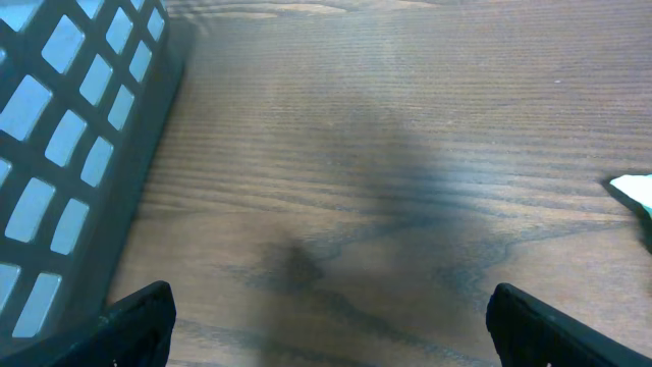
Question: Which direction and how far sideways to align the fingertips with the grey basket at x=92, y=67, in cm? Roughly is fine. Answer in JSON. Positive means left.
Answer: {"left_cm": 12}

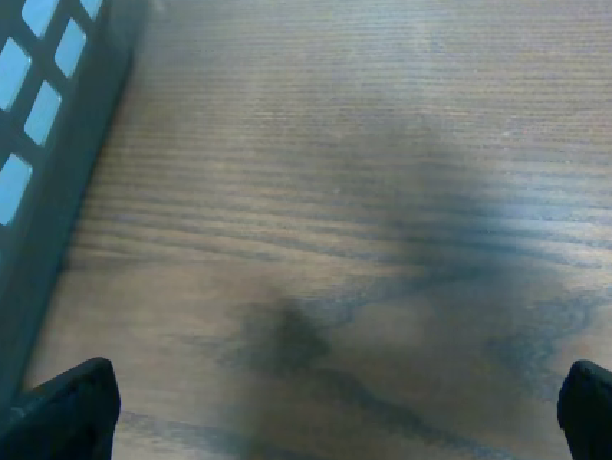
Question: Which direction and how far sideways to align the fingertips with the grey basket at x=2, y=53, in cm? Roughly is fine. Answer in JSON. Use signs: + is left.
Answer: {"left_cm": 12}

